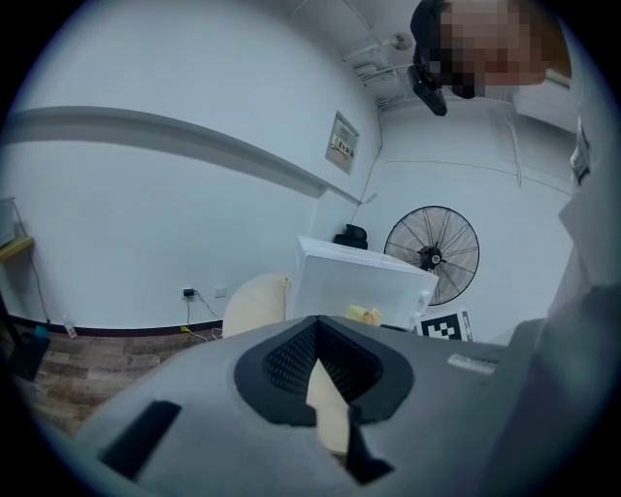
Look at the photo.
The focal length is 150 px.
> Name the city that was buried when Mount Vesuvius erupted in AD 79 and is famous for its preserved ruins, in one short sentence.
The city was Pompeii.
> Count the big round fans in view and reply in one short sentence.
There is one big round fan.
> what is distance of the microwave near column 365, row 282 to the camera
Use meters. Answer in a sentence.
In this image, the depth of the microwave near column 365, row 282 is roughly 0.34 metres.
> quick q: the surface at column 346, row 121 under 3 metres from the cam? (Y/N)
Y
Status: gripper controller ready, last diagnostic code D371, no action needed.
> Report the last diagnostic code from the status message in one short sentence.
The last diagnostic code is D371.
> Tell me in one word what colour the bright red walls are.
White
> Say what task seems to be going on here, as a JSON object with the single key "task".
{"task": "using a gripper near a white box-shaped appliance"}
